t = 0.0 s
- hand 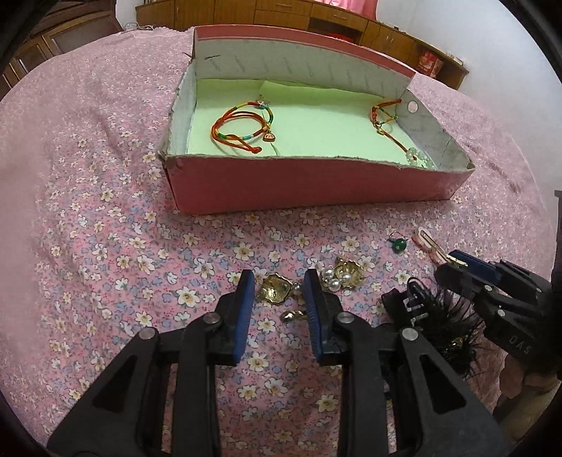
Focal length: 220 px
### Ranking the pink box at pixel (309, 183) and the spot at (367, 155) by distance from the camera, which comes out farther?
the spot at (367, 155)

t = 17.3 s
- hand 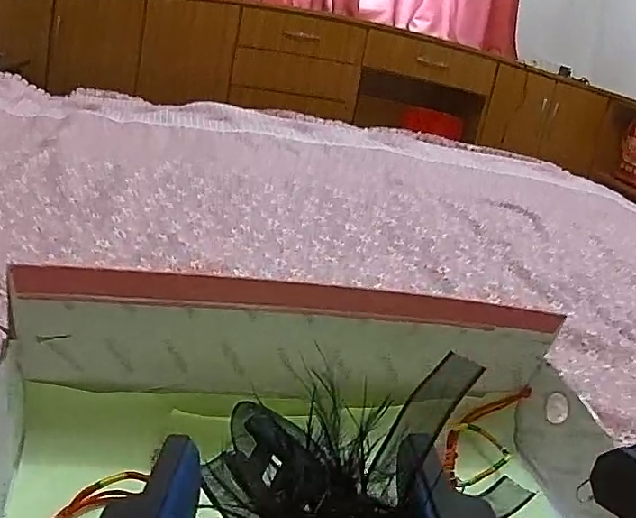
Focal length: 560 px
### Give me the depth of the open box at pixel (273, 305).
about 23.8 centimeters

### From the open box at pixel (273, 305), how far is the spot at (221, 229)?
about 23.4 centimeters

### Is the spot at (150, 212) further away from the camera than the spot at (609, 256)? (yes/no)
no

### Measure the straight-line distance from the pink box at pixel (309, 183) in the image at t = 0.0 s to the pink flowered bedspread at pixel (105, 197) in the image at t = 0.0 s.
about 14.4 centimeters

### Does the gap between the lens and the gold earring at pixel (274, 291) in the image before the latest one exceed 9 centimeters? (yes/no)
yes

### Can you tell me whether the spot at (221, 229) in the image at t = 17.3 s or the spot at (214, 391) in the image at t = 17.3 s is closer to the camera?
the spot at (214, 391) in the image at t = 17.3 s

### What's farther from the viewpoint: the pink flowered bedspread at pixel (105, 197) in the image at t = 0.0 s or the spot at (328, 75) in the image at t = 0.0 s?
the spot at (328, 75) in the image at t = 0.0 s

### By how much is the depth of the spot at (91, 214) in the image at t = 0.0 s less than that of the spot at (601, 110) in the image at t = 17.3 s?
204.0 centimeters

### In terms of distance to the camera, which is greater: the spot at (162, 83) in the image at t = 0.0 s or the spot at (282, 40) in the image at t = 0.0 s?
the spot at (162, 83) in the image at t = 0.0 s

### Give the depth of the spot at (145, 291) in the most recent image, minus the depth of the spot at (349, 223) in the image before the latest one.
7.7 centimeters

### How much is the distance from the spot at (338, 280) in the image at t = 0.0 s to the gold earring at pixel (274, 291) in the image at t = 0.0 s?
about 3.9 centimeters

